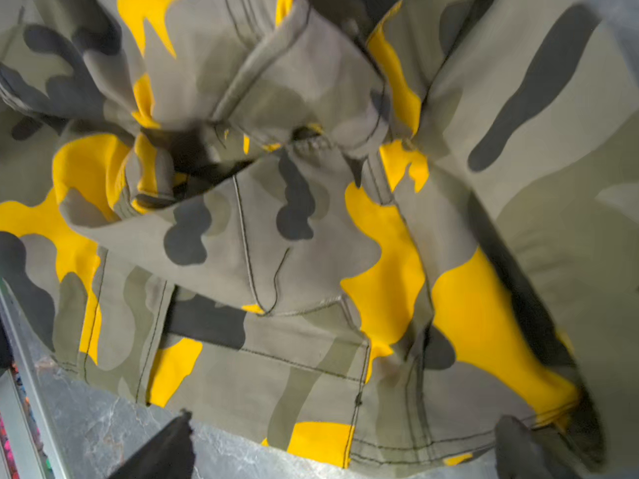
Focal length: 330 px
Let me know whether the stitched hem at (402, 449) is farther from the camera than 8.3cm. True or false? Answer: true
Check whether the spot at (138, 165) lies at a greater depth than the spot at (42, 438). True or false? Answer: false
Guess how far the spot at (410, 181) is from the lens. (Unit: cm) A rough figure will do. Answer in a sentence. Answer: The camera is 21cm from the spot at (410, 181).
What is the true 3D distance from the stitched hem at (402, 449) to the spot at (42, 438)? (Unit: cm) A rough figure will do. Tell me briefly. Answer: Approximately 29cm.
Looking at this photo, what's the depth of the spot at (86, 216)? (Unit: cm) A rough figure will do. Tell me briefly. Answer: Estimated at 19cm.
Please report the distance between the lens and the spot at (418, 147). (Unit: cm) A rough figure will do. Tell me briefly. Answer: 21cm.
